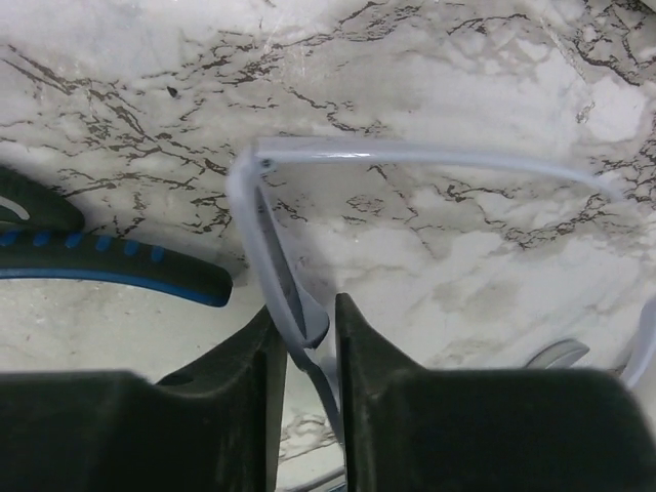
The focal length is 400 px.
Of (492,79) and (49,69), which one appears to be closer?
(49,69)

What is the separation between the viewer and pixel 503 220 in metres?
0.166

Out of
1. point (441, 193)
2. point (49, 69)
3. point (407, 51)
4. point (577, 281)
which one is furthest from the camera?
point (577, 281)

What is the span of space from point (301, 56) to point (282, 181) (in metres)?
0.039

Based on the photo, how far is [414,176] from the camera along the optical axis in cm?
14.8

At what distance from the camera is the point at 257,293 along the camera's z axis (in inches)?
5.86

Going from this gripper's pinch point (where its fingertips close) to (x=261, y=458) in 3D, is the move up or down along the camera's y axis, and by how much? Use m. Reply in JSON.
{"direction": "down", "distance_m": 0.027}

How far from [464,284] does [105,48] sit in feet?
0.502

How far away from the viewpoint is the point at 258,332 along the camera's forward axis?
10.3cm

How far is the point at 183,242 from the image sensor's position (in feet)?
0.441

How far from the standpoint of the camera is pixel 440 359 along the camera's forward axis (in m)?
0.186

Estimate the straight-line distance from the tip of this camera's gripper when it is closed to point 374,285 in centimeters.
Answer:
2.7

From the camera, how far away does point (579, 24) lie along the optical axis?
14.3cm

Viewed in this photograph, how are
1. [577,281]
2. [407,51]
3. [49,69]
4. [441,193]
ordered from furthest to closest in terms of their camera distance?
1. [577,281]
2. [441,193]
3. [407,51]
4. [49,69]

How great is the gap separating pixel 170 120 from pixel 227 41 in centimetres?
2.9

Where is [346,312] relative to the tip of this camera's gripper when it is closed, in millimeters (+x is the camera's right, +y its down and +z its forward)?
(11, -1, -28)

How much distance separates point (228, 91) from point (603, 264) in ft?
0.608

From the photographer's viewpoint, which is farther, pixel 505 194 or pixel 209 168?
pixel 505 194

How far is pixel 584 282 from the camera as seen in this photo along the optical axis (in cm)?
19.2

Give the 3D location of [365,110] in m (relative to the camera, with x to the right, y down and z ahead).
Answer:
(0.011, -0.046, 0.135)

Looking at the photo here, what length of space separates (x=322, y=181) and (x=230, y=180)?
31 mm

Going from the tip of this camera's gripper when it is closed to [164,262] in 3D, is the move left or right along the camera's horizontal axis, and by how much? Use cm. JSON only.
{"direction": "left", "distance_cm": 4.5}

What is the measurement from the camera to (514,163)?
0.158m

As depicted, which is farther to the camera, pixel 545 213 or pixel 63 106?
pixel 545 213

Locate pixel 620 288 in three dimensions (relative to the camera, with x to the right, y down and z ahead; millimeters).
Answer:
(146, 20, 201)

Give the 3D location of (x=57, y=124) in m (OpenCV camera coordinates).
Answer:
(-0.078, -0.035, 0.113)
